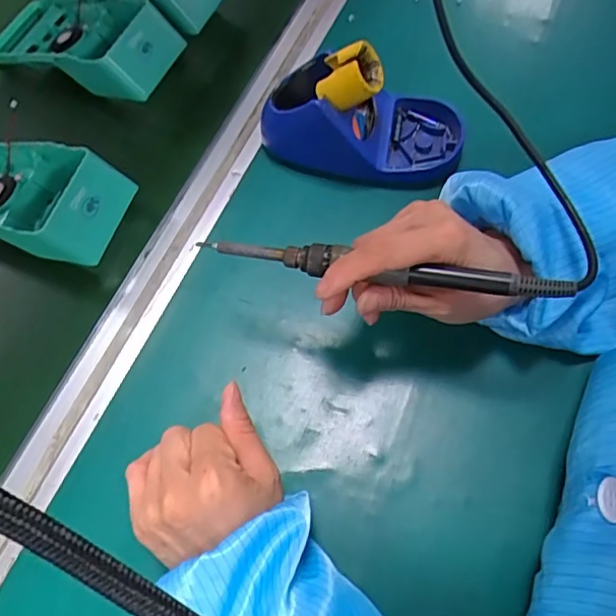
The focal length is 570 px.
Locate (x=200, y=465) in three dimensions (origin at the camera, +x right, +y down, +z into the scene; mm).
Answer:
(-56, 83, 300)

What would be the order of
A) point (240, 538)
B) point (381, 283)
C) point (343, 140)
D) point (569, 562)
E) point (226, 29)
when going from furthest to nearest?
point (226, 29)
point (343, 140)
point (381, 283)
point (240, 538)
point (569, 562)

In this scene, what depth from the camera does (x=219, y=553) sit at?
28.7 centimetres

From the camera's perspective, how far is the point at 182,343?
416mm

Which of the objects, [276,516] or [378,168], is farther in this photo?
[378,168]

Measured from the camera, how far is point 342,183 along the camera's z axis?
1.503 ft

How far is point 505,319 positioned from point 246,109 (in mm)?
299

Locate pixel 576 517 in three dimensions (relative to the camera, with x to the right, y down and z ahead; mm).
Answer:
(132, 103, 279)

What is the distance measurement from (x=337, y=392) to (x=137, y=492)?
14.6 cm

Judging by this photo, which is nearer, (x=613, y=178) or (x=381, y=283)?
(x=381, y=283)

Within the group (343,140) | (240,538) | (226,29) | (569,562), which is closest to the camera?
(569,562)

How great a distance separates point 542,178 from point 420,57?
420mm

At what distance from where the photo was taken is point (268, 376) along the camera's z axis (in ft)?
1.324

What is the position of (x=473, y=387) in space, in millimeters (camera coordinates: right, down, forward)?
(115, 55, 396)

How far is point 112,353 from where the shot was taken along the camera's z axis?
0.422 meters

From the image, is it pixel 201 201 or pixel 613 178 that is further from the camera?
pixel 201 201

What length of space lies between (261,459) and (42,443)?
0.169m

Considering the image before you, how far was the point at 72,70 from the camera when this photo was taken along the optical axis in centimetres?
48.7

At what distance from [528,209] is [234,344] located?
21.8cm

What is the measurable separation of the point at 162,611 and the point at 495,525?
318 mm

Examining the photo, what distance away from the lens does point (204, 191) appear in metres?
0.473

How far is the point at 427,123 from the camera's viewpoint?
464 mm

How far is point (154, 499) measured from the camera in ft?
1.006
